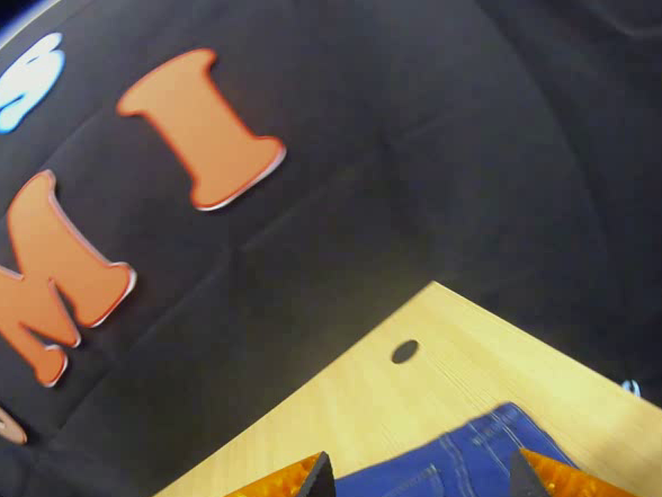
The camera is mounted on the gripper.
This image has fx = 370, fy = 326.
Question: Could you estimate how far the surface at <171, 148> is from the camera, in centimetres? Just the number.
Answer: 52

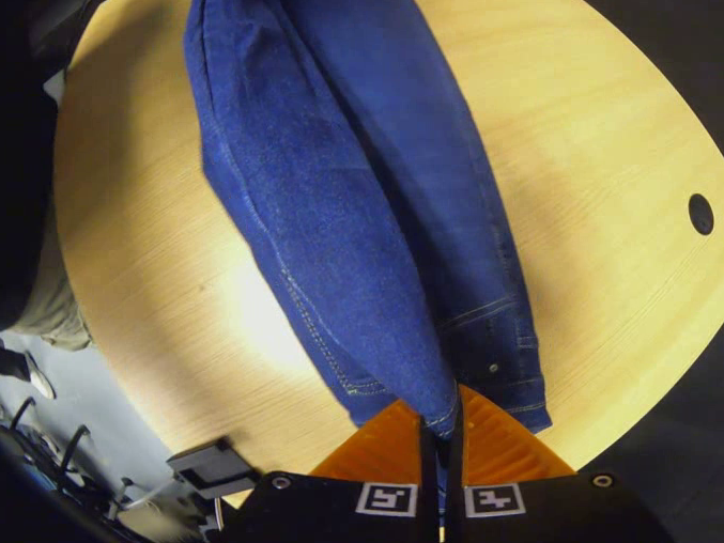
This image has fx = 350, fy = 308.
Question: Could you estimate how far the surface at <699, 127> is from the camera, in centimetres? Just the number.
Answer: 27

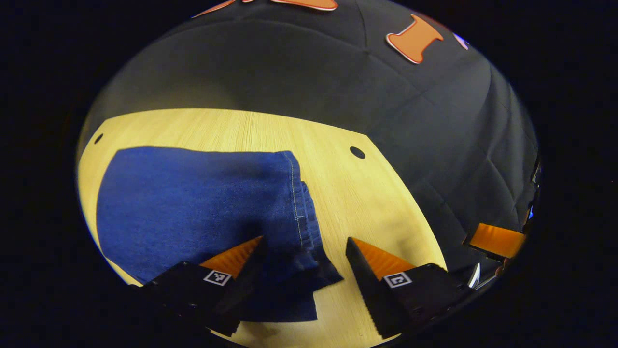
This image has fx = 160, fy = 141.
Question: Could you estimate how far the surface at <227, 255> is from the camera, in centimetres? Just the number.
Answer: 10

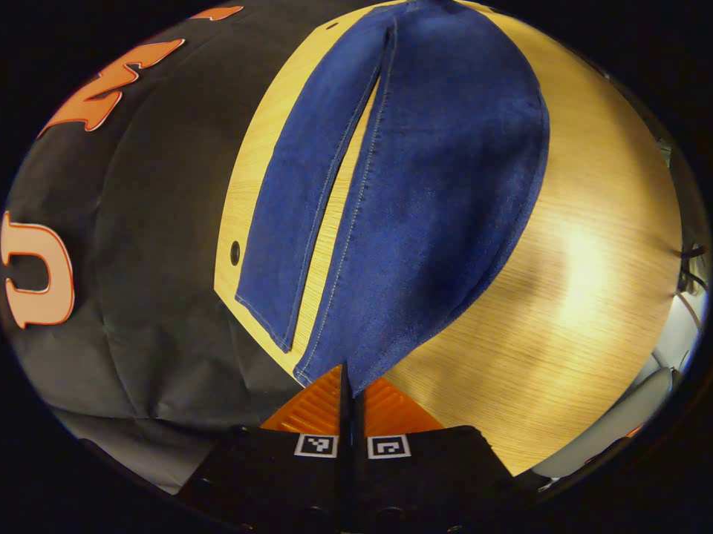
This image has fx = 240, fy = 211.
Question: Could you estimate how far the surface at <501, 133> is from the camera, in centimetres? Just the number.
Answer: 12

